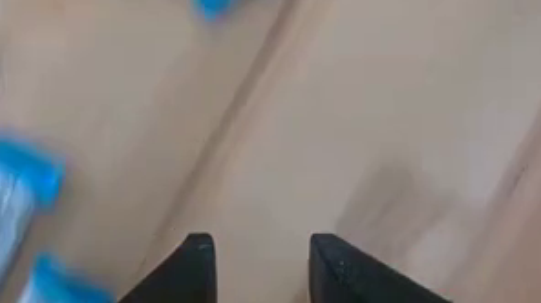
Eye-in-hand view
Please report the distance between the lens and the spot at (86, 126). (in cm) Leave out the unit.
23
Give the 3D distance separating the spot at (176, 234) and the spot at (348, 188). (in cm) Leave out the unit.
7
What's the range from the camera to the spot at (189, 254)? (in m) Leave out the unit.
0.09
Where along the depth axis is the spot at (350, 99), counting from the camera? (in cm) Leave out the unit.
23
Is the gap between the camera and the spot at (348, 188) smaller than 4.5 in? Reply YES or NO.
NO
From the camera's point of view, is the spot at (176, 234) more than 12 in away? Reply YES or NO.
NO
